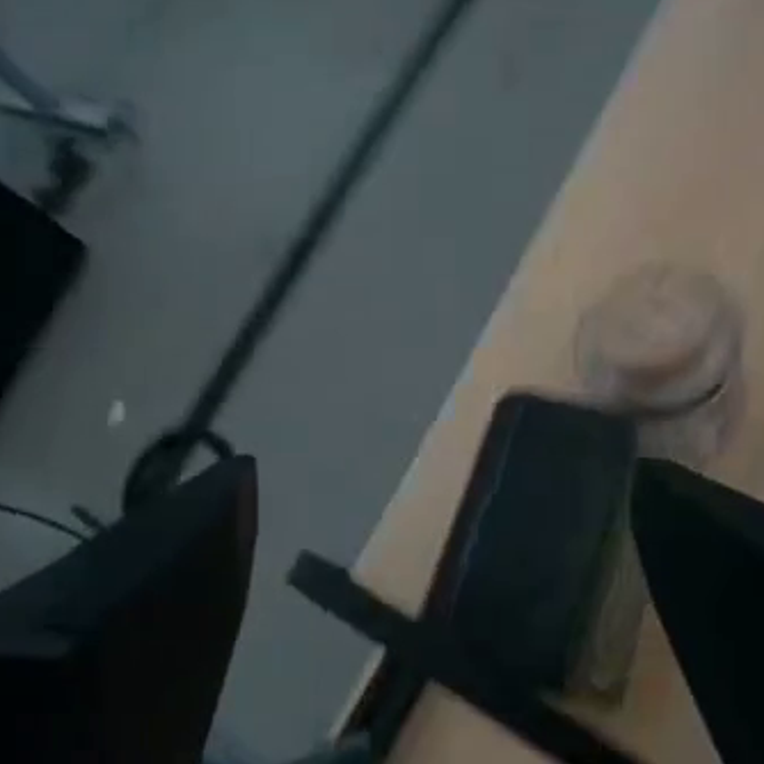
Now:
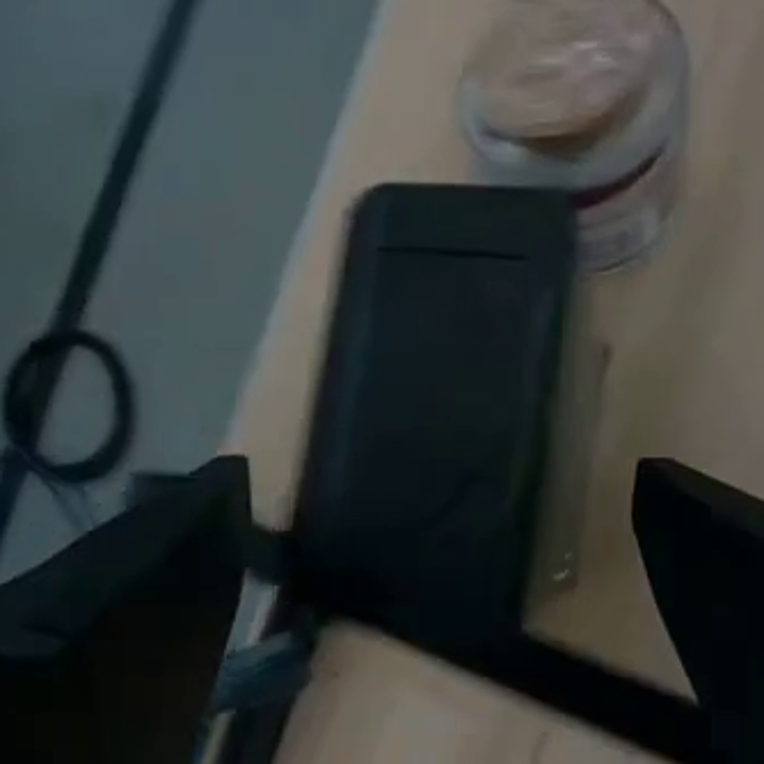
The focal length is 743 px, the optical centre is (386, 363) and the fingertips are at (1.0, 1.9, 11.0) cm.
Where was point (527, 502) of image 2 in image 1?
[579, 612]
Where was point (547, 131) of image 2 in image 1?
[636, 367]
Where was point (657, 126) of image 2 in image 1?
[715, 373]
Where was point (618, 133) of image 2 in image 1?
[684, 376]
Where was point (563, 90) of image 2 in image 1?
[648, 344]
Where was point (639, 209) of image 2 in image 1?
[702, 426]
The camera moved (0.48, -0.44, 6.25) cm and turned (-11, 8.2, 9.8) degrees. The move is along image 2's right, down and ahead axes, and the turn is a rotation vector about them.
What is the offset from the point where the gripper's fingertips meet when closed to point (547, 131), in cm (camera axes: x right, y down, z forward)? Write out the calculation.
Same point in image 1: (636, 367)
Lens distortion: small
Corrected for the turn = (636, 367) rotated by (11, -8.2, -9.8) degrees = (512, 192)
Shift in y = 192 - 131 = 61 px
Pixels from centre = 192 - 363 = -171 px
Depth = (focal length * move down - pixels from centre * move ahead) / shift = (743 * (-0.44) - (-171) * 6.25) / 61 = (-326.92 - (-1068.75)) / 61 = 741.83 / 61 = 12.2 cm
Right of the camera = (x - centre x) * depth / focal length = (547 - 386) * 12.2 / 743 = 2.6 cm
Down from the camera = (y - centre y) * depth / focal length = (131 - 363) * 12.2 / 743 = -3.8 cm
From the fingertips = (right, down, depth) - fingertips = (2.6, -3.8, 12.2) - (1.0, 1.9, 11.0) = (1.6, -5.7, 1.2) cm
Between the fingers? no
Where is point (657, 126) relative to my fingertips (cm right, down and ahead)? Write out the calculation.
Same point in image 1: (715, 373)
Lens distortion: small
Corrected for the turn = (715, 373) rotated by (11, -8.2, -9.8) degrees = (586, 186)
Shift in x = 586 - 657 = -71 px
Pixels from centre = 586 - 386 = 200 px
Depth = (focal length * move right - pixels from centre * move ahead) / shift = (743 * 0.48 - 200 * 6.25) / (-71) = (356.64 - 1250) / (-71) = -893.36 / (-71) = 12.6 cm
Right of the camera = (x - centre x) * depth / focal length = (657 - 386) * 12.6 / 743 = 4.6 cm
Down from the camera = (y - centre y) * depth / focal length = (126 - 363) * 12.6 / 743 = -4.0 cm
From the fingertips = (right, down, depth) - fingertips = (4.6, -4.0, 12.6) - (1.0, 1.9, 11.0) = (3.6, -5.9, 1.6) cm
Between the fingers? no
